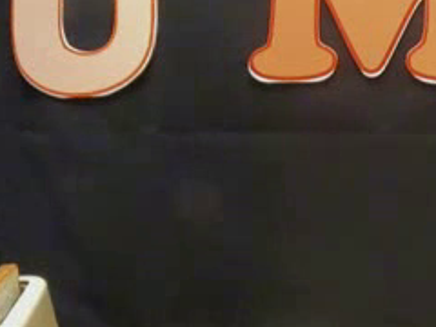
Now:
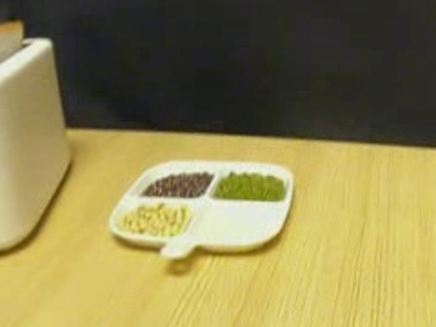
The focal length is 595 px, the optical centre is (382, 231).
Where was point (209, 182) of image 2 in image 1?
out of view
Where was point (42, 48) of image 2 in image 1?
[39, 288]
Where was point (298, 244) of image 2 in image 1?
out of view
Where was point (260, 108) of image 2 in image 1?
[242, 312]
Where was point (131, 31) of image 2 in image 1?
[114, 242]
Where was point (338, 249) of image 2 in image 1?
out of view
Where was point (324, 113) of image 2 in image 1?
[301, 315]
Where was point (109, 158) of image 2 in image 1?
out of view
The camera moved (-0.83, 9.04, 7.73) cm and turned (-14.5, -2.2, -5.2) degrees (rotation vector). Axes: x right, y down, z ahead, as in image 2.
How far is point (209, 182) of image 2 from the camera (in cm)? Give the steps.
Match in image 1: out of view, so can't triangulate
Depth ≈ 53.9 cm
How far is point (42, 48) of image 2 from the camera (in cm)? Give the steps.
Match in image 1: (39, 288)
Lens distortion: too large to triangulate
Depth ≈ 46.6 cm
